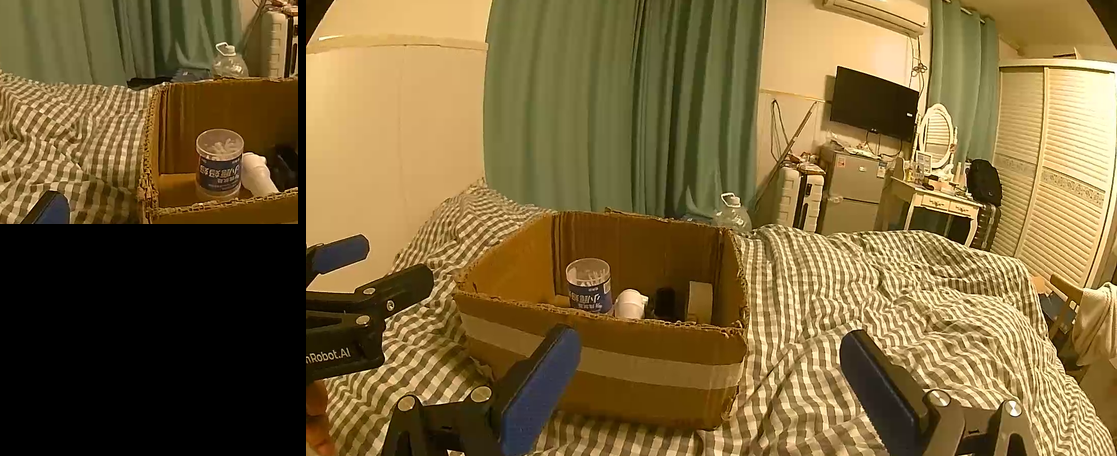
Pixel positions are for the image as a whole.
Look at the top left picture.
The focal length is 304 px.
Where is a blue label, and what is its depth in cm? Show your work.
Position in the image: (218, 164)
Endpoints: (197, 174), (240, 174)
Size in pixels = 240 - 197 = 43 px
Real size ~ 5.3 cm
Distance from the camera = focal length * real size / size in pixels = 304 * 5.3 / 43 = 37.5 cm
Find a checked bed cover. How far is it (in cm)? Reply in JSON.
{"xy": [57, 145], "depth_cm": 44.3}
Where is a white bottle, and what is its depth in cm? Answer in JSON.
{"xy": [258, 176], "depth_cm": 39.9}
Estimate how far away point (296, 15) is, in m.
1.83
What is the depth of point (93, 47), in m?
1.69
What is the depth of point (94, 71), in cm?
170.1
